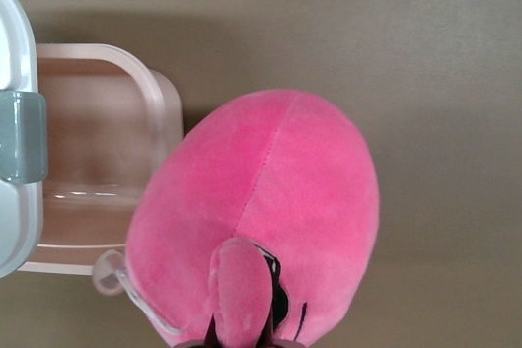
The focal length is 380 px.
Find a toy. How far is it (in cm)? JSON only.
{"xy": [254, 224], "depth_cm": 17.8}
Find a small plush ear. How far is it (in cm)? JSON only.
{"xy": [241, 285], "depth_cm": 13.7}
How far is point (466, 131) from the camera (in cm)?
46.5
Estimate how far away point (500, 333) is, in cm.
53.7
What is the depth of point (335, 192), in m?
0.198
